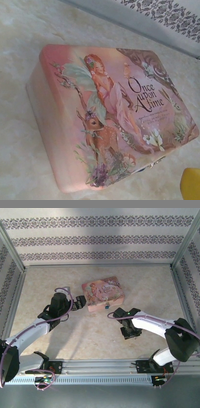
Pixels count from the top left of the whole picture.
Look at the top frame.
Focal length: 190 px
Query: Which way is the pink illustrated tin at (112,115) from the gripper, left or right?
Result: right
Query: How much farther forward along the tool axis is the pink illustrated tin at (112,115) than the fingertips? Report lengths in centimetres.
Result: 14.0
